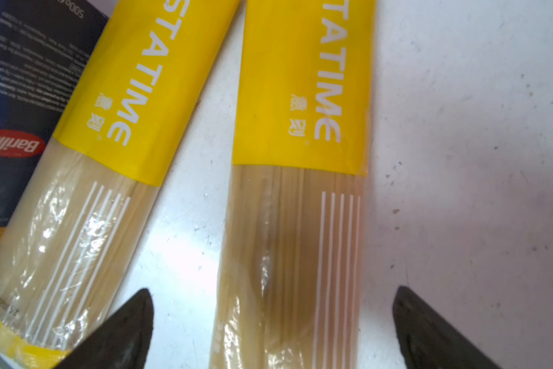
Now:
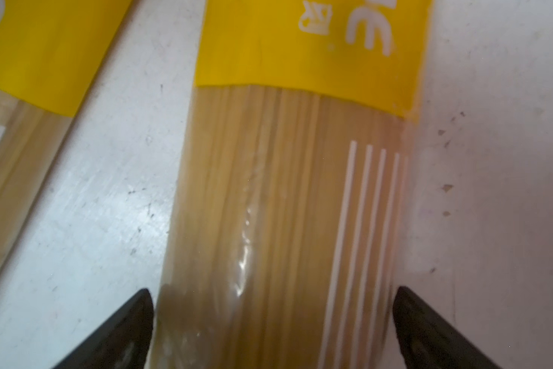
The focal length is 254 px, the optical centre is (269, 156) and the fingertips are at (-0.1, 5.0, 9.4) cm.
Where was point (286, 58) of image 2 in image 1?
[283, 150]
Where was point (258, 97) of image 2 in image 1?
[270, 171]
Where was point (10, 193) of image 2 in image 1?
[129, 235]
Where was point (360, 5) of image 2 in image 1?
[321, 117]
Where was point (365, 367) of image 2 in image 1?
[344, 332]
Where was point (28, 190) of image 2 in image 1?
[137, 233]
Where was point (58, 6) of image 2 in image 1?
[157, 128]
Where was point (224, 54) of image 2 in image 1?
[248, 147]
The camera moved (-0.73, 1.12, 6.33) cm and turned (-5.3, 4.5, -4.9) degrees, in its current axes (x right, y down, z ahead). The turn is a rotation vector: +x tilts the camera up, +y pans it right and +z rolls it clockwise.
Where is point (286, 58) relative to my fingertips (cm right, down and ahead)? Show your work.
Match in image 1: (283, 150)
Lens distortion: small, but non-square pixels can throw off triangulation
Depth: about 7.5 cm
Right of the camera: about 0.5 cm
Down from the camera: about -2.7 cm
Offset = (right, down, depth) - fingertips = (0.5, -2.7, 7.5) - (-0.1, 5.0, 9.4) = (0.6, -7.7, -1.9) cm
Is that point where the fingertips would close? no
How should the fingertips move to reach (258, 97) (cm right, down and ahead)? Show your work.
Match in image 1: (270, 171)
Lens distortion: small, but non-square pixels can throw off triangulation
Depth: about 7.5 cm
Right of the camera = (x - centre x) * depth / focal length = (258 - 269) * 7.5 / 254 = -0.3 cm
Down from the camera = (y - centre y) * depth / focal length = (97 - 156) * 7.5 / 254 = -1.7 cm
Offset = (right, down, depth) - fingertips = (-0.3, -1.7, 7.5) - (-0.1, 5.0, 9.4) = (-0.2, -6.7, -1.9) cm
Is that point where the fingertips would close? no
